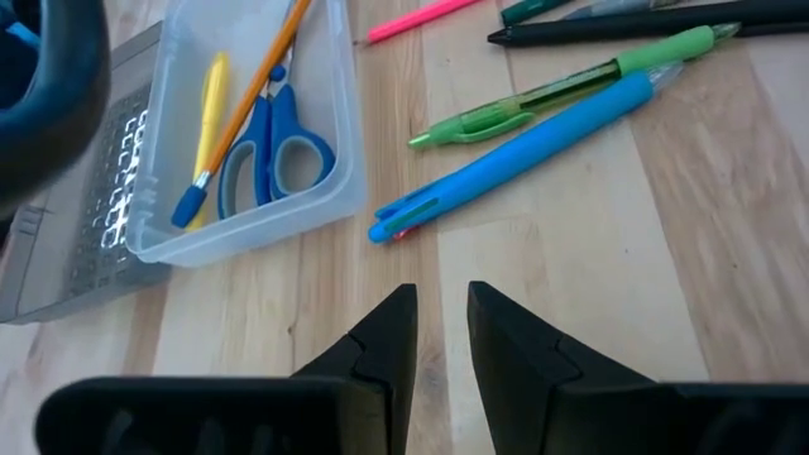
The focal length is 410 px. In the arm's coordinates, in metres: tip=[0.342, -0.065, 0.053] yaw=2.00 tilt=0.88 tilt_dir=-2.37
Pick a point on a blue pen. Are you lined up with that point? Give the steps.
Blue pen: at (569, 127)
Spot straight below the gripper: (493, 346)
Offset right in the picture ≈ 0.043 m
Offset up in the picture ≈ 0.082 m
Picture right, in the arm's axes = (cos(yaw), sin(yaw)) = (cos(2.00), sin(2.00)) = (-0.416, 0.909)
Picture up, in the arm's axes = (-sin(yaw), cos(yaw)) = (-0.909, -0.416)
Move = offset right × picture right + offset up × picture up = 0.043 × (-0.416, 0.909) + 0.082 × (-0.909, -0.416) = (-0.092, 0.005) m
Goal = tip + move = (0.342, -0.065) + (-0.092, 0.005) = (0.250, -0.060) m
Distance to move = √((-0.092)² + 0.005²) = 0.092 m
Lined up (within 0.02 m)? 0.092 ≥ 0.02, so no
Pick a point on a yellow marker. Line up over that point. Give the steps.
Yellow marker: at (215, 87)
Spot straight below the gripper: (493, 346)
Offset right in the picture ≈ -0.168 m
Offset up in the picture ≈ 0.181 m
Picture right, in the arm's axes = (cos(yaw), sin(yaw)) = (cos(2.00), sin(2.00)) = (-0.416, 0.909)
Picture up, in the arm's axes = (-sin(yaw), cos(yaw)) = (-0.909, -0.416)
Move = offset right × picture right + offset up × picture up = -0.168 × (-0.416, 0.909) + 0.181 × (-0.909, -0.416) = (-0.095, -0.228) m
Goal = tip + move = (0.342, -0.065) + (-0.095, -0.228) = (0.247, -0.293) m
Distance to move = √((-0.095)² + (-0.228)²) = 0.247 m
Lined up before the move (within 0.02 m)? 0.247 ≥ 0.02, so no
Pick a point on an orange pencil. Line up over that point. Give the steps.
Orange pencil: at (192, 200)
Spot straight below the gripper: (493, 346)
Offset right in the picture ≈ -0.159 m
Offset up in the picture ≈ 0.089 m
Picture right, in the arm's axes = (cos(yaw), sin(yaw)) = (cos(2.00), sin(2.00)) = (-0.416, 0.909)
Picture up, in the arm's axes = (-sin(yaw), cos(yaw)) = (-0.909, -0.416)
Move = offset right × picture right + offset up × picture up = -0.159 × (-0.416, 0.909) + 0.089 × (-0.909, -0.416) = (-0.015, -0.182) m
Goal = tip + move = (0.342, -0.065) + (-0.015, -0.182) = (0.327, -0.247) m
Distance to move = √((-0.015)² + (-0.182)²) = 0.183 m
Lined up before the move (within 0.02 m)? 0.183 ≥ 0.02, so no
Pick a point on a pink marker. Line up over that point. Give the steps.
Pink marker: at (411, 19)
Spot straight below the gripper: (493, 346)
Offset right in the picture ≈ -0.027 m
Offset up in the picture ≈ 0.188 m
Picture right, in the arm's axes = (cos(yaw), sin(yaw)) = (cos(2.00), sin(2.00)) = (-0.416, 0.909)
Picture up, in the arm's axes = (-sin(yaw), cos(yaw)) = (-0.909, -0.416)
Move = offset right × picture right + offset up × picture up = -0.027 × (-0.416, 0.909) + 0.188 × (-0.909, -0.416) = (-0.160, -0.103) m
Goal = tip + move = (0.342, -0.065) + (-0.160, -0.103) = (0.182, -0.168) m
Distance to move = √((-0.160)² + (-0.103)²) = 0.190 m
Lined up before the move (within 0.02 m)? 0.190 ≥ 0.02, so no
